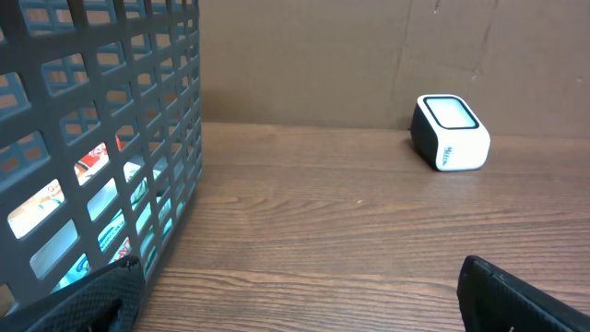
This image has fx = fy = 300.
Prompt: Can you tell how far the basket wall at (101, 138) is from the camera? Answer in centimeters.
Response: Approximately 15.7 cm.

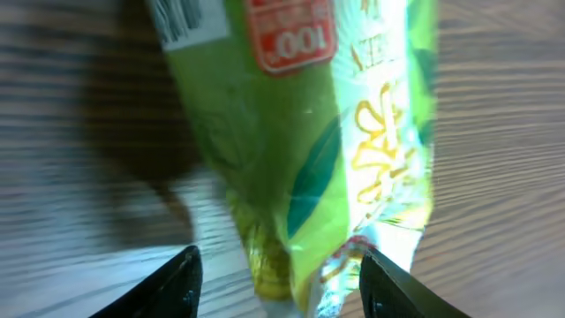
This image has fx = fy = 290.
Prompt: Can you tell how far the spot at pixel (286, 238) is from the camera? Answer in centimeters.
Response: Approximately 7.2 cm.

